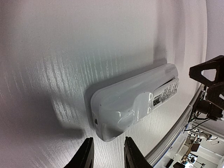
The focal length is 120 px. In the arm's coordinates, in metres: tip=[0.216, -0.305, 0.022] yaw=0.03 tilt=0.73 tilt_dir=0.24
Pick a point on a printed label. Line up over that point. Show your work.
Printed label: pixel (166, 95)
Spot straight below the gripper: (108, 143)
Gap right in the image ≈ 0.076 m
Gap up in the image ≈ 0.027 m
Image right, in the arm's axes = (cos(yaw), sin(yaw)) = (cos(0.03), sin(0.03)) = (1.000, 0.030)
Image up, in the arm's axes = (-sin(yaw), cos(yaw)) = (-0.030, 1.000)
Move = gap right * image right + gap up * image up = 0.076 * (1.000, 0.030) + 0.027 * (-0.030, 1.000) = (0.075, 0.029) m
Goal = tip + move = (0.216, -0.305) + (0.075, 0.029) = (0.291, -0.276) m
Distance to move = sqrt(0.075^2 + 0.029^2) = 0.080 m
Lined up before moving (within 0.02 m)? 0.080 >= 0.02, so no
